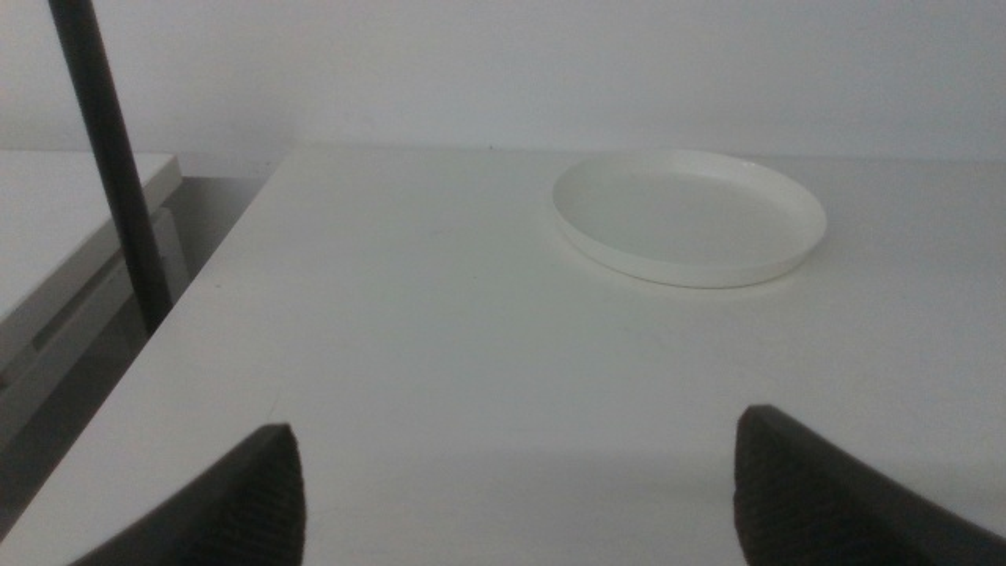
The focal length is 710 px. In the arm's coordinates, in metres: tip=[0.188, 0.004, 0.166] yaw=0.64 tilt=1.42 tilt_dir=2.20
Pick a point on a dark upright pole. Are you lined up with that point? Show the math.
Dark upright pole: pixel (109, 158)
Where the gripper would land if it went straight down: below the image
Error right in the image ~ -0.212 m
Error up in the image ~ 0.283 m
Image right, in the arm's axes = (cos(yaw), sin(yaw)) = (cos(0.64), sin(0.64)) = (0.802, 0.597)
Image up, in the arm's axes = (-sin(yaw), cos(yaw)) = (-0.597, 0.802)
Move = error right * image right + error up * image up = -0.212 * (0.802, 0.597) + 0.283 * (-0.597, 0.802) = (-0.339, 0.100) m
Goal = tip + move = (0.188, 0.004) + (-0.339, 0.100) = (-0.151, 0.104) m
Length of the move = sqrt((-0.339)**2 + 0.100**2) = 0.353 m
Lined up (within 0.02 m)? 0.353 >= 0.02, so no
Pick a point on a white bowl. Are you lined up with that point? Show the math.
White bowl: pixel (689, 213)
Where the gripper would land if it went straight down: below the image
Error right in the image ~ 0.137 m
Error up in the image ~ 0.384 m
Image right, in the arm's axes = (cos(yaw), sin(yaw)) = (cos(0.64), sin(0.64)) = (0.802, 0.597)
Image up, in the arm's axes = (-sin(yaw), cos(yaw)) = (-0.597, 0.802)
Move = error right * image right + error up * image up = 0.137 * (0.802, 0.597) + 0.384 * (-0.597, 0.802) = (-0.119, 0.390) m
Goal = tip + move = (0.188, 0.004) + (-0.119, 0.390) = (0.069, 0.394) m
Length of the move = sqrt((-0.119)**2 + 0.390**2) = 0.408 m
Lined up (within 0.02 m)? 0.408 >= 0.02, so no
